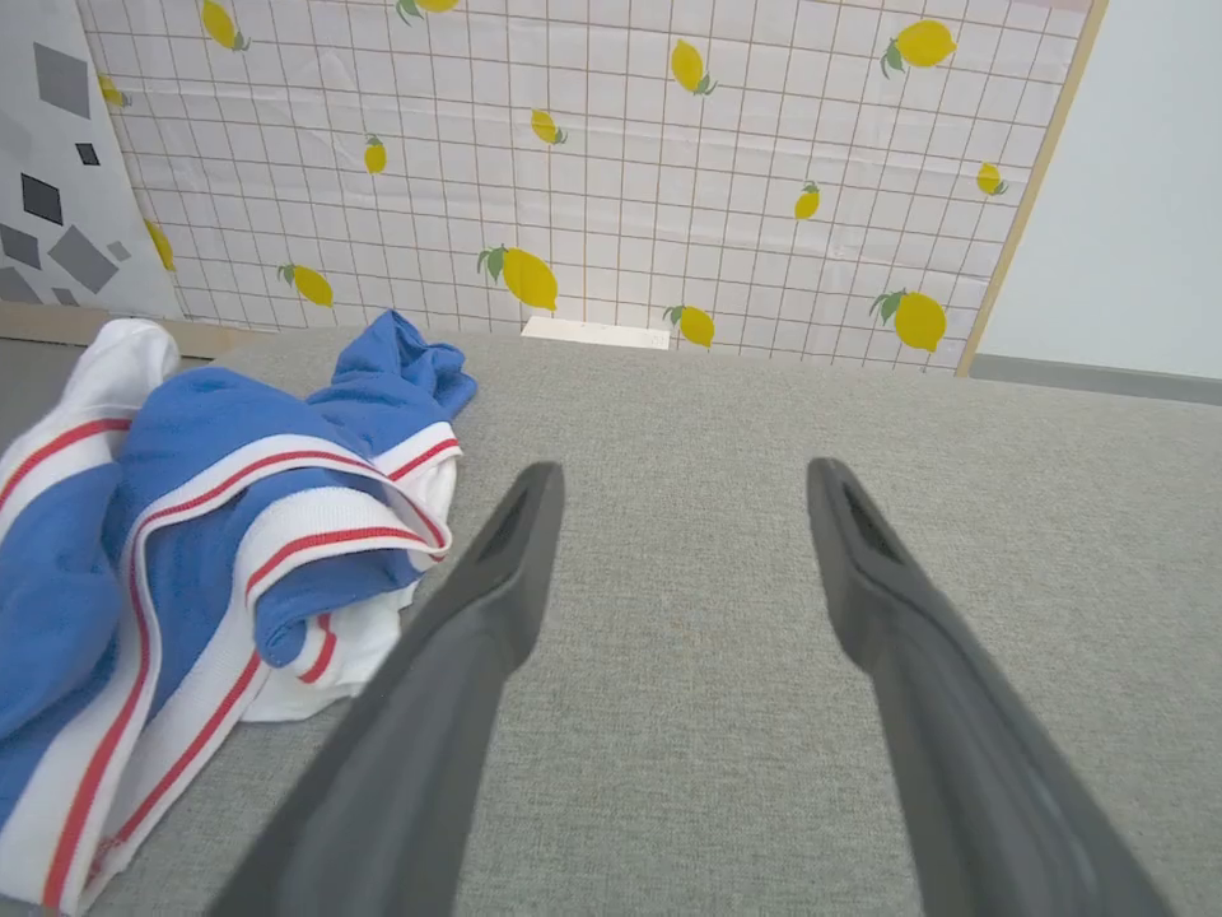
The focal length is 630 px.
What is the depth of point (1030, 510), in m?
0.314
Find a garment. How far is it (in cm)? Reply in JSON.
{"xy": [206, 539], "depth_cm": 19.8}
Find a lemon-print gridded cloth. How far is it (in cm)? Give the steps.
Pixel: (727, 170)
Opposite edges: (136, 185), (1027, 185)
Span in pixels = 1027 - 136 = 891 px
Real span: about 116.0 cm
Distance = focal length * real span / span in pixels = 630 * 116.0 / 891 = 82.0 cm
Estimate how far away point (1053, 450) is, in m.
0.366
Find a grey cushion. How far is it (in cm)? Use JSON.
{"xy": [1202, 564], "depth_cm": 29.2}
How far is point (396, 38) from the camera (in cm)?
71.1
